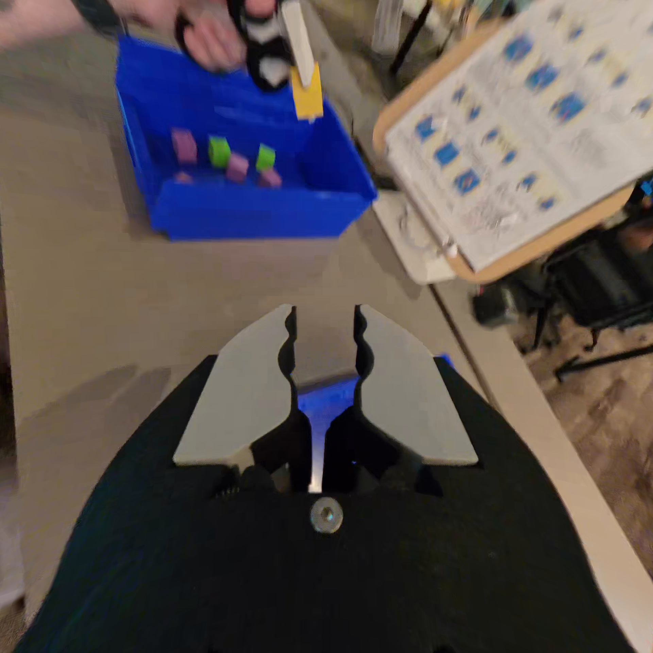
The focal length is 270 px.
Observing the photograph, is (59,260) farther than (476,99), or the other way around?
(476,99)

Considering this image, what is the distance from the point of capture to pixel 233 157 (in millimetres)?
409

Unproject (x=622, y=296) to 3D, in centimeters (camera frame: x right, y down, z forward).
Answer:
(167.8, -17.1, 155.3)

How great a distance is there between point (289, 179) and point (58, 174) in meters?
0.31

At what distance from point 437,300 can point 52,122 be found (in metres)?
0.63

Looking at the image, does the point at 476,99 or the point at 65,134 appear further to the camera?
the point at 476,99

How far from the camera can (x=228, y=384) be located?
0.08m

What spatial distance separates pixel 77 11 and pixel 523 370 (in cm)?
80.5

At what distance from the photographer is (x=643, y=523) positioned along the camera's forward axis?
1.72 meters

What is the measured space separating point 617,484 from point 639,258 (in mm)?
1431

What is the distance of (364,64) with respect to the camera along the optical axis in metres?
2.88

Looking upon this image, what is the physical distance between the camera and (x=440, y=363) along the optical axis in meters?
0.09

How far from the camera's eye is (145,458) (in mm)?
62

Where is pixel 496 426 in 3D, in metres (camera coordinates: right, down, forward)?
(0.044, 0.026, 0.071)

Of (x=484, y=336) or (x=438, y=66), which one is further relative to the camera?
(x=484, y=336)

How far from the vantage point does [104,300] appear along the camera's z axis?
284mm

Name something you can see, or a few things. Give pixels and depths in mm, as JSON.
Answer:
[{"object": "yellow cube", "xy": [308, 95], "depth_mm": 248}, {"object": "blue bin", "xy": [247, 219], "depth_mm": 346}, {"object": "clipboard", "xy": [523, 141], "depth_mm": 393}]

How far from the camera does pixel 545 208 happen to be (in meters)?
0.39
